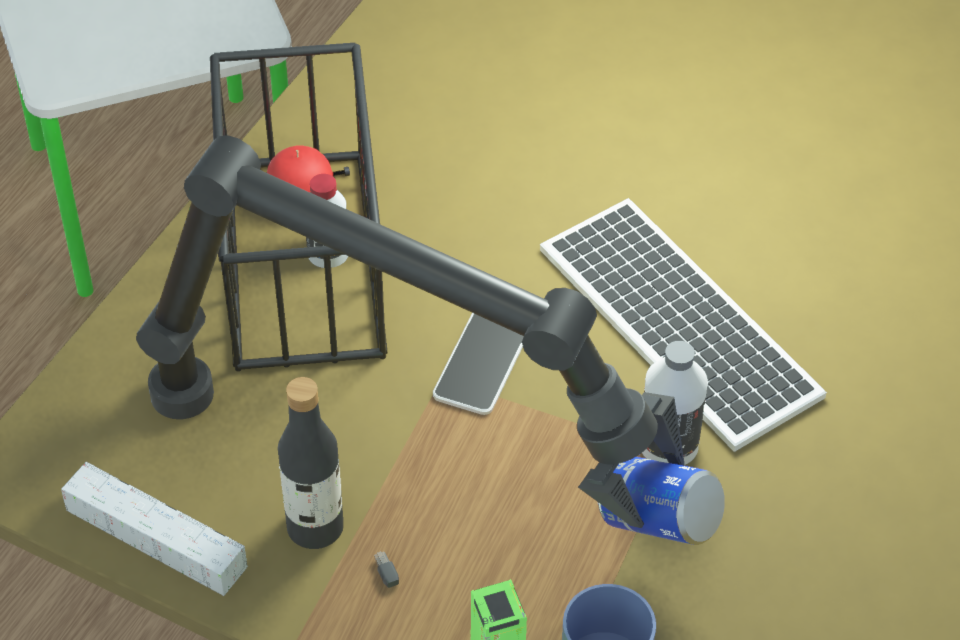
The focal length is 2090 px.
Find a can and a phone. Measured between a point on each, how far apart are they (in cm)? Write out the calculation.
Can: pixel (671, 500), depth ≈ 203.5 cm
Phone: pixel (479, 366), depth ≈ 233.3 cm
Gap across the image ≈ 22.4 cm
Depth gap = 233.3 − 203.5 = 29.8 cm
Distance = √(gap across the image² + depth gap²) = √(22.4² + 29.8²) = 37.3 cm
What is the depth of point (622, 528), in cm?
210.7
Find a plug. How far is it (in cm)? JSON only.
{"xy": [386, 570], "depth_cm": 215.3}
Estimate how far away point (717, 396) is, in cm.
229.7
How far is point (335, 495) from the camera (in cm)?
213.6
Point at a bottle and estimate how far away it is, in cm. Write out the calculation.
Location: (309, 471)
Opposite edges: (279, 465), (338, 460)
Size in pixels = √((338 − 279)² + (465 − 460)²) = 59 px
Physical size ≈ 5.9 cm
Depth = focal length × physical size ÷ size in pixels = 2090 × 5.9 ÷ 59 = 209.0 cm
